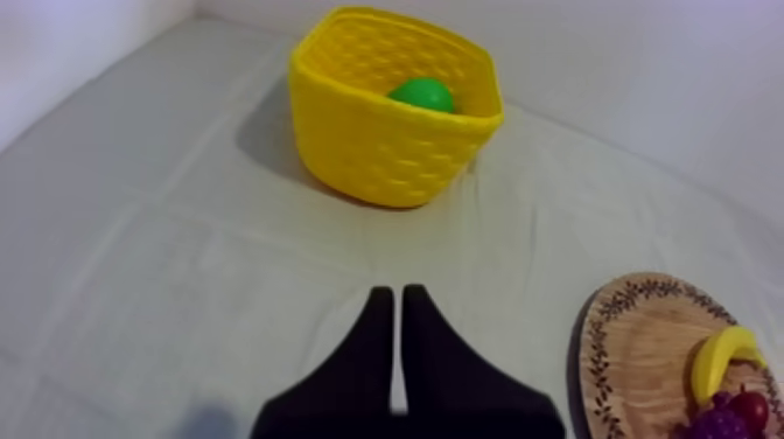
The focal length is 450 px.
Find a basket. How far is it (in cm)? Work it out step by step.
Pixel: (385, 152)
Opposite edges: (289, 80), (489, 139)
Apparent size = sqrt((489 - 289)^2 + (139 - 80)^2) = 209 px
Actual size ≈ 18.3 cm
Distance = focal length * actual size / apparent size = 450 * 18.3 / 209 = 39.4 cm
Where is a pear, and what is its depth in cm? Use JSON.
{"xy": [422, 93], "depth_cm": 48.1}
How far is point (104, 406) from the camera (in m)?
0.23
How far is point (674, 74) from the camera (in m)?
0.60
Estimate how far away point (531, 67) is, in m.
0.65
